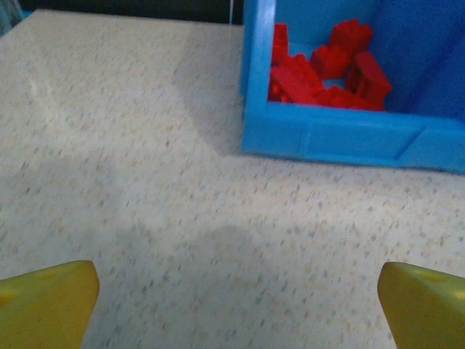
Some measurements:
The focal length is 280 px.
Vertically, in the gripper's view, how far is the blue tray seen at (417, 46) from the jaws' center line?

Up by 2.4 inches.

To center the gripper on the blue tray seen at (417, 46), go left or right?

Right.

Tell me the distance from the camera to the blue tray seen at (417, 46).

9.2 inches.

